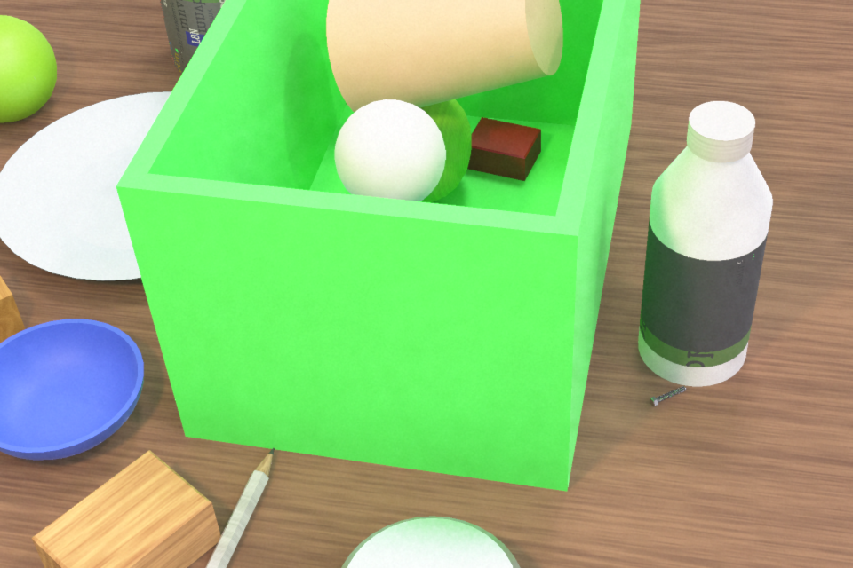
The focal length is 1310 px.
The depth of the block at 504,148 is 809 mm.
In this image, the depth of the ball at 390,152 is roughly 647 mm.
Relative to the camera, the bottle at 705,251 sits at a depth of 627 mm.
